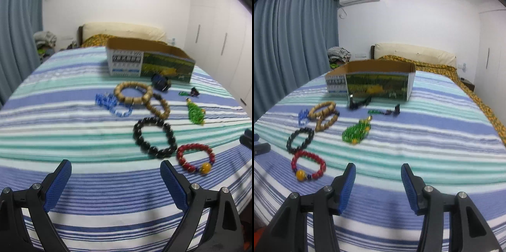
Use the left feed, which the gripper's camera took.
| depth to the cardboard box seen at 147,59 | 0.287 m |
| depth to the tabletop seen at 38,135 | 0.159 m |
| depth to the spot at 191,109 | 0.241 m |
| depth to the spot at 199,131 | 0.206 m |
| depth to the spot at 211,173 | 0.145 m |
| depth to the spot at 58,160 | 0.138 m |
